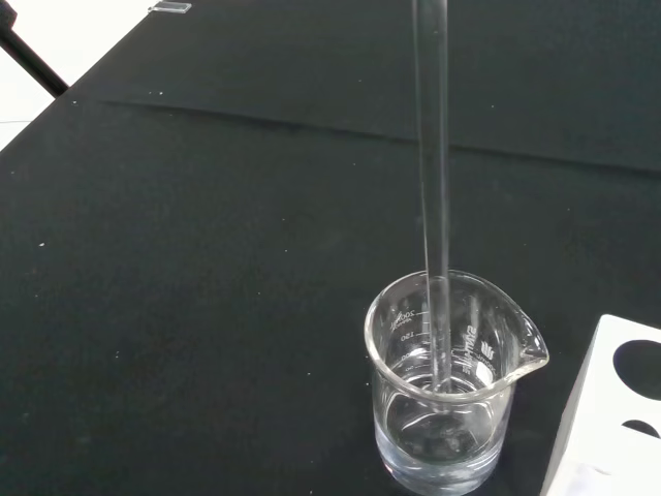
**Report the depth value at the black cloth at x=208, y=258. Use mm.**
about 444 millimeters

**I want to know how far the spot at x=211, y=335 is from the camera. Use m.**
about 0.40 meters

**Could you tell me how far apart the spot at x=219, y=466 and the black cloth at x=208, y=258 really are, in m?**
about 0.15 meters

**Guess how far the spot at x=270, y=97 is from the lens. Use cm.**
about 58 centimeters

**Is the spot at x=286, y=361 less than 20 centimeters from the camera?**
nope

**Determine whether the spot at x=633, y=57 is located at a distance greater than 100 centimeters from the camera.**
nope

